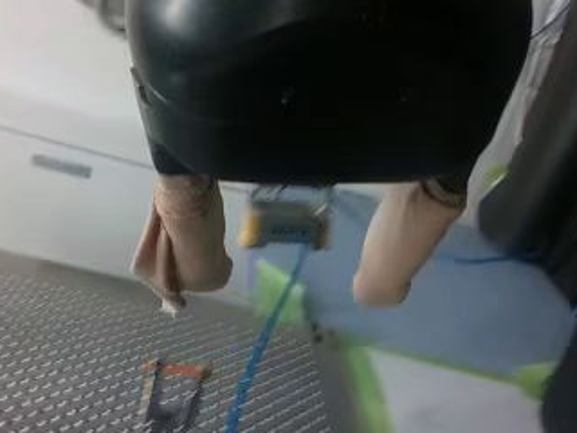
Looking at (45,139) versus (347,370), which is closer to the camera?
(347,370)

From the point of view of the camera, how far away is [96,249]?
1.156 metres

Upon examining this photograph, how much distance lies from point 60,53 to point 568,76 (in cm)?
107.0

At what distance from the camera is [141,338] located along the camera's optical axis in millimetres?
636

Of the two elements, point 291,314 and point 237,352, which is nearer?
point 237,352

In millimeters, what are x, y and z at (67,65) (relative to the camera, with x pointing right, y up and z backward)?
(-498, 340, -1232)

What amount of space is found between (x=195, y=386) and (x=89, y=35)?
107.7 cm

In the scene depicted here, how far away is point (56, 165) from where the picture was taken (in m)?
1.100

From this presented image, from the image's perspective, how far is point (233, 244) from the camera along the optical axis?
1009 millimetres

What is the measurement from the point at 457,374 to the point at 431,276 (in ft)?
0.902

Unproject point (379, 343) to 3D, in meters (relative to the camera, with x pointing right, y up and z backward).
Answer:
(0.131, -0.184, -0.792)

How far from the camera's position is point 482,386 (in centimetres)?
75.9

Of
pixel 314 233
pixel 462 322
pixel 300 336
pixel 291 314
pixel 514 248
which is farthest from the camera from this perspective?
pixel 514 248

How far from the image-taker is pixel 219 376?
0.617 m

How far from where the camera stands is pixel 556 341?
0.927m

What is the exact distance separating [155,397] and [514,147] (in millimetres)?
1288

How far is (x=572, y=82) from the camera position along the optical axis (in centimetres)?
110.2

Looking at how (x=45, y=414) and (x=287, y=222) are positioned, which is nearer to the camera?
(x=287, y=222)

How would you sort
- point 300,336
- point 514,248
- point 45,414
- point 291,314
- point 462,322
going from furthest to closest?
point 514,248 > point 462,322 > point 291,314 > point 300,336 > point 45,414

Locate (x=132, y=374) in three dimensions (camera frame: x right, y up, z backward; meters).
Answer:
(-0.168, -0.170, -0.581)

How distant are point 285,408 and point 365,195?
76.6 cm

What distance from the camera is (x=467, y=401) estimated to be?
72.4 cm

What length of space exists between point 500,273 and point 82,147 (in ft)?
2.894
